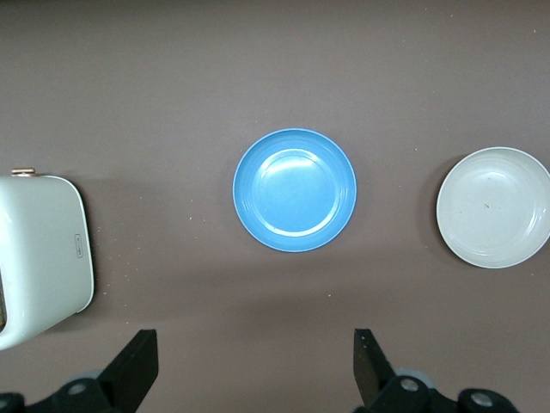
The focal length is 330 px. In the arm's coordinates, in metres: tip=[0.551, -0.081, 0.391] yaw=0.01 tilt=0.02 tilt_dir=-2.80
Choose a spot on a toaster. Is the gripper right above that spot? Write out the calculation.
Toaster: at (46, 271)
Spot straight below the gripper: (275, 225)
Gap right in the image ≈ -0.308 m
Gap up in the image ≈ -0.040 m
Image right, in the arm's axes = (cos(yaw), sin(yaw)) = (cos(0.01), sin(0.01)) = (1.000, 0.010)
Image up, in the arm's axes = (-sin(yaw), cos(yaw)) = (-0.010, 1.000)
Move = gap right * image right + gap up * image up = -0.308 * (1.000, 0.010) + (-0.040) * (-0.010, 1.000) = (-0.308, -0.043) m
Target = tip + move = (0.551, -0.081) + (-0.308, -0.043) = (0.243, -0.124) m
Distance to move = sqrt((-0.308)^2 + (-0.043)^2) = 0.311 m
Lined up (within 0.02 m)? 0.311 >= 0.02, so no
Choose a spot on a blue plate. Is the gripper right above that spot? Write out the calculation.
Blue plate: at (295, 187)
Spot straight below the gripper: (275, 225)
Gap right in the image ≈ 0.033 m
Gap up in the image ≈ 0.064 m
Image right, in the arm's axes = (cos(yaw), sin(yaw)) = (cos(0.01), sin(0.01)) = (1.000, 0.010)
Image up, in the arm's axes = (-sin(yaw), cos(yaw)) = (-0.010, 1.000)
Move = gap right * image right + gap up * image up = 0.033 * (1.000, 0.010) + 0.064 * (-0.010, 1.000) = (0.032, 0.064) m
Target = tip + move = (0.551, -0.081) + (0.032, 0.064) = (0.583, -0.017) m
Distance to move = sqrt(0.032^2 + 0.064^2) = 0.072 m
Lined up (within 0.02 m)? 0.072 >= 0.02, so no
